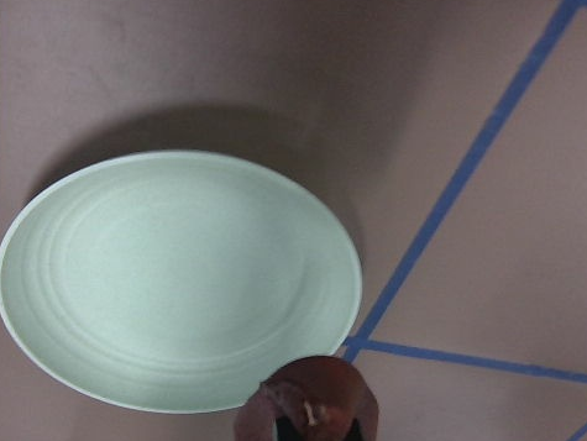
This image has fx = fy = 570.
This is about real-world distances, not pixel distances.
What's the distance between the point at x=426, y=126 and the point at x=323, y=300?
11.8cm

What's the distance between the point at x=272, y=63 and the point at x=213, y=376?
21.3cm

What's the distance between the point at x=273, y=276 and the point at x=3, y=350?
18.4cm

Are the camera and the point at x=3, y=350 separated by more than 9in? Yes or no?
yes

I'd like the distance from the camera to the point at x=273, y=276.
33.8cm

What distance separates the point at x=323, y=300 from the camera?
34.1cm

